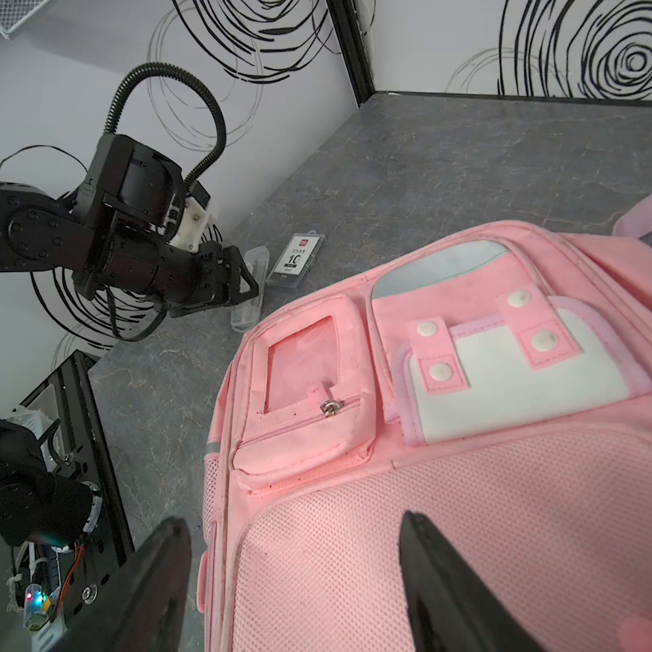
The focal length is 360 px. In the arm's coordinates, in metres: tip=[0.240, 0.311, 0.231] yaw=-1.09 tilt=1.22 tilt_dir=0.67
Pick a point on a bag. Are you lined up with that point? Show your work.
Bag: at (486, 388)
Going straight down, the gripper lands at: (390, 584)
Gap right in the image ≈ 0.068 m
Gap up in the image ≈ 0.085 m
Image right, in the arm's axes = (cos(yaw), sin(yaw)) = (cos(-1.09), sin(-1.09)) = (0.462, -0.887)
Image up, in the arm's axes = (-sin(yaw), cos(yaw)) = (0.887, 0.462)
Move = gap right × image right + gap up × image up = 0.068 × (0.462, -0.887) + 0.085 × (0.887, 0.462) = (0.107, -0.021) m
Target = tip + move = (0.240, 0.311) + (0.107, -0.021) = (0.347, 0.290) m
Length of the move = √(0.107² + (-0.021)²) = 0.109 m
Lined up (within 0.02 m)? 0.109 ≥ 0.02, so no
